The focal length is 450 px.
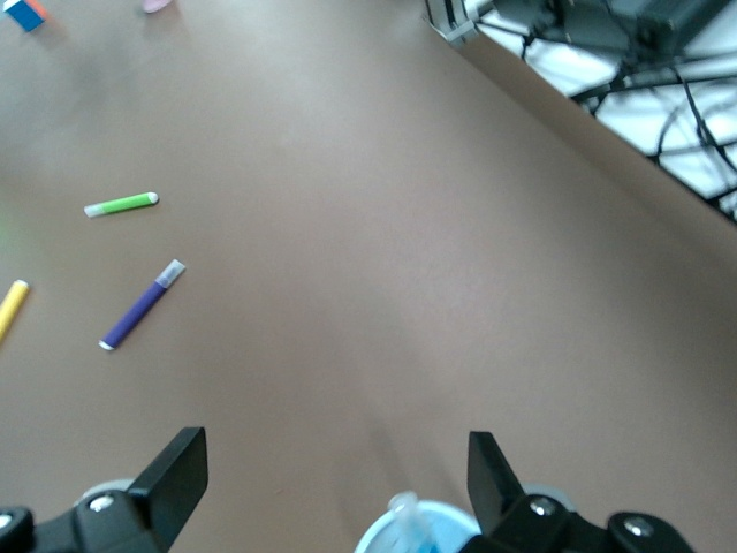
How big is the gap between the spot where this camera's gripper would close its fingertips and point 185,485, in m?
0.055

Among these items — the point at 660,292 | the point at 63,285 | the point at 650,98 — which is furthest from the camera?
the point at 63,285

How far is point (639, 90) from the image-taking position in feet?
1.461

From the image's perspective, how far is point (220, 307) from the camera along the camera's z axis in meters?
0.499

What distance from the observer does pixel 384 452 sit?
14.34 inches

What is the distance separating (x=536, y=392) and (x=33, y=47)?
1427mm

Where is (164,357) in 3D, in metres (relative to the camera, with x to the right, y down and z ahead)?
(-0.230, 0.088, 0.493)

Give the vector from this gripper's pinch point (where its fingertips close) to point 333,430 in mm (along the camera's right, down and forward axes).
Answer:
(-22, 73, 224)

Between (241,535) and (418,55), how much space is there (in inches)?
22.86

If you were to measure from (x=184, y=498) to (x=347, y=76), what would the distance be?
0.599 m

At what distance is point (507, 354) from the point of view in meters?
0.368

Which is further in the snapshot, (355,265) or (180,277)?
(180,277)

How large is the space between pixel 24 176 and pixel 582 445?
983 mm

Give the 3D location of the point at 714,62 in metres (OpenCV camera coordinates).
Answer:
(0.323, -0.203, 0.416)

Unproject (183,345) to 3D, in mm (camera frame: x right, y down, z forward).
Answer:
(-208, 74, 492)

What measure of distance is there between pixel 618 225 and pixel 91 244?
26.47 inches

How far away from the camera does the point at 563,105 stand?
18.40 inches

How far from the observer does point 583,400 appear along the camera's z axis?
33.2 centimetres

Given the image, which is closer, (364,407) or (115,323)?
(364,407)

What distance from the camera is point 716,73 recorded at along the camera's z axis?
16.24 inches

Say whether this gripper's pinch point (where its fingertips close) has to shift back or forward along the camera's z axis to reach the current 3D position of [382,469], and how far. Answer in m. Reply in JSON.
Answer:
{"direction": "forward", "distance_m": 0.195}

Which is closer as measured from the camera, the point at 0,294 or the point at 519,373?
the point at 519,373

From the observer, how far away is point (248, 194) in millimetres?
575

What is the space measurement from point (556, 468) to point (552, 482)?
0.033ft

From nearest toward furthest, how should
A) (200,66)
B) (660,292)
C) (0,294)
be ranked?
(660,292) < (0,294) < (200,66)

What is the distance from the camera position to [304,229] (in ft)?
1.675

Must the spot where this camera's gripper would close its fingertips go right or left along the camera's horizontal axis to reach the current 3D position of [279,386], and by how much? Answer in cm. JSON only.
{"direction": "left", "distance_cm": 7.7}
